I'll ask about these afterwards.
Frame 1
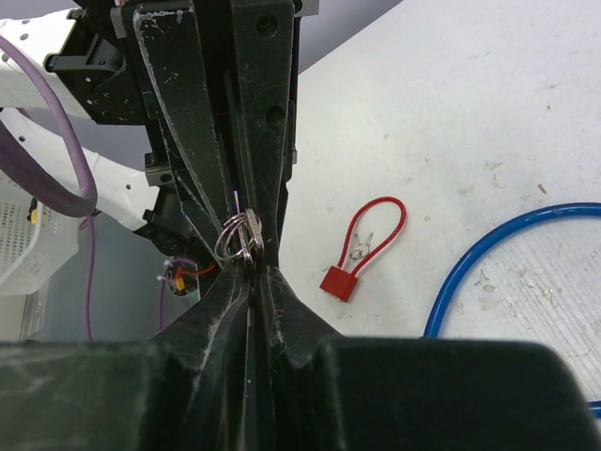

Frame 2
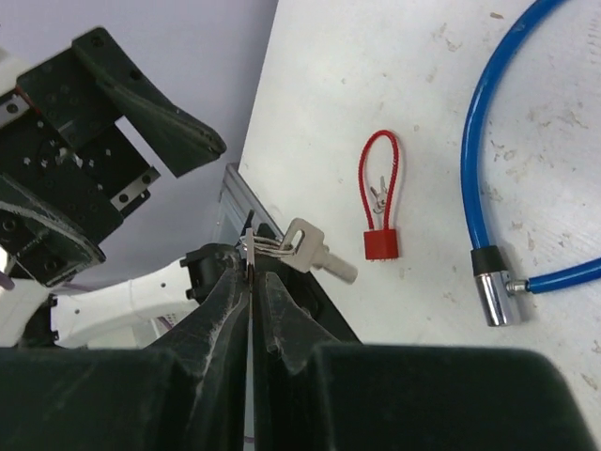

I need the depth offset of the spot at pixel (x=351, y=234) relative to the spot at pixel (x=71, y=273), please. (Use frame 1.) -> Around -0.316 metres.
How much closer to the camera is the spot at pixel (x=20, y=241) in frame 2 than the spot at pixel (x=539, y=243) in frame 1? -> 0.197 metres.
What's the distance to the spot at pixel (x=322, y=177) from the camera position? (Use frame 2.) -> Around 0.546 metres.
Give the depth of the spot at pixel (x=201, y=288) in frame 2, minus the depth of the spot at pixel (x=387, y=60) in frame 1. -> -0.086 metres.
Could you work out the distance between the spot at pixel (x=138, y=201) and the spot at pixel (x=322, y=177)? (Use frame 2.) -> Around 0.322 metres.
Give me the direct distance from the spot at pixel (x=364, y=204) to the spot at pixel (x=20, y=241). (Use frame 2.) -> Around 0.336 metres.
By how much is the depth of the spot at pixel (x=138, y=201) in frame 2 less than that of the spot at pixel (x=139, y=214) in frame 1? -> 0.219 metres.
